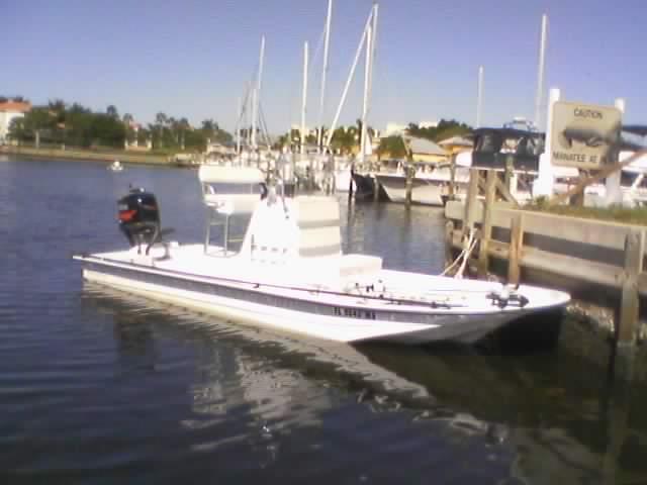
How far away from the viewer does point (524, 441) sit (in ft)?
30.5

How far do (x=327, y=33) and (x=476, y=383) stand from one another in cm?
2603

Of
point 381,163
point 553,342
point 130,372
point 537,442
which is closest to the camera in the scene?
point 537,442

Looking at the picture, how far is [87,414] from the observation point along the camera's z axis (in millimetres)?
9398

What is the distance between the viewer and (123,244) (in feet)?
77.9

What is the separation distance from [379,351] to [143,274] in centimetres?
567

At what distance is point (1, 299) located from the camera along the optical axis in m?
14.9

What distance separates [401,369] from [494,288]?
8.07 ft

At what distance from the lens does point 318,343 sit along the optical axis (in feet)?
42.3

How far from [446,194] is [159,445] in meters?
42.1

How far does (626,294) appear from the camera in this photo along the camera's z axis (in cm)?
1140

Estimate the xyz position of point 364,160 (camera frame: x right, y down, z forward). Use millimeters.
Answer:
(3101, -6240, 56969)

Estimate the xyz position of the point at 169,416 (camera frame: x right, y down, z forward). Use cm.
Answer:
(-194, 219, 945)

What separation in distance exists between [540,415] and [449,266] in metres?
7.71

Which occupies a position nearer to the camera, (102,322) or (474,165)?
(102,322)

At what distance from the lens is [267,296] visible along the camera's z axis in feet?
44.2

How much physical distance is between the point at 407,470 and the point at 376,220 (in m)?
31.8

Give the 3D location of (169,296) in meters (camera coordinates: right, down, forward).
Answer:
(-3.11, 1.09, 15.18)

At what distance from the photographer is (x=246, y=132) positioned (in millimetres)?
41594

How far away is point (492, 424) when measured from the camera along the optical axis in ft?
32.2

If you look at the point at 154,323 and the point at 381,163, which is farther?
the point at 381,163

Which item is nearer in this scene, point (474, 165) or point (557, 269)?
point (557, 269)

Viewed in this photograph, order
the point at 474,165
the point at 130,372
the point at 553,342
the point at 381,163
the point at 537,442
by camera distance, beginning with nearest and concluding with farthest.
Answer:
the point at 537,442 < the point at 130,372 < the point at 553,342 < the point at 474,165 < the point at 381,163
